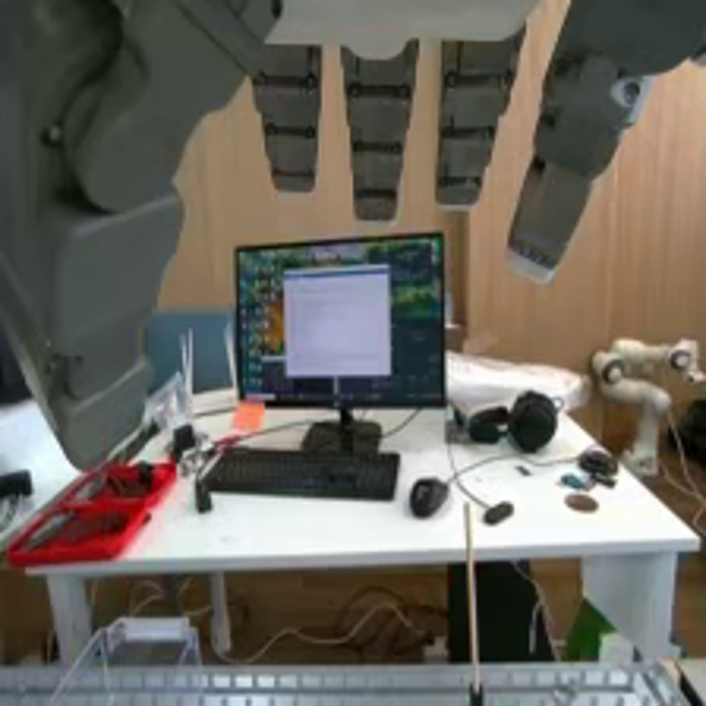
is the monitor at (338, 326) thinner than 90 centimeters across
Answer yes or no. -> Yes
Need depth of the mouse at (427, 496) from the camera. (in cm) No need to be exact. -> 83 centimeters
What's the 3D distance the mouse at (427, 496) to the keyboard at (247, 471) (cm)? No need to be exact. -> 42 centimeters
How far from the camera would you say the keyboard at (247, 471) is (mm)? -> 990 millimeters
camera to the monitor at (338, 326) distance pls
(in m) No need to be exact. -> 1.09 meters
